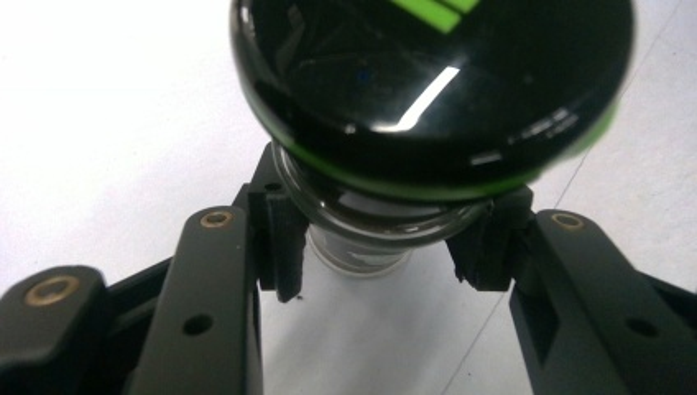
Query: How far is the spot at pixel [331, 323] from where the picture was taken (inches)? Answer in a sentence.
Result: Seen from the camera, the spot at pixel [331, 323] lies at a depth of 4.9 in.
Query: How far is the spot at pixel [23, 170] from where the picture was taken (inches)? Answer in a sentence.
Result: Seen from the camera, the spot at pixel [23, 170] lies at a depth of 5.5 in.
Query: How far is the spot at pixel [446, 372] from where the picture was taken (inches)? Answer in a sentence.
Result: Seen from the camera, the spot at pixel [446, 372] lies at a depth of 4.8 in.
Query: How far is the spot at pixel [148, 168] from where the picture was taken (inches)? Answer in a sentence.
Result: Seen from the camera, the spot at pixel [148, 168] lies at a depth of 5.5 in.
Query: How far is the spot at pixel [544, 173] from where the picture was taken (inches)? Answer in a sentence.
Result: Seen from the camera, the spot at pixel [544, 173] lies at a depth of 5.6 in.
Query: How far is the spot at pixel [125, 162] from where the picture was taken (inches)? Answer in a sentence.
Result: Seen from the camera, the spot at pixel [125, 162] lies at a depth of 5.5 in.
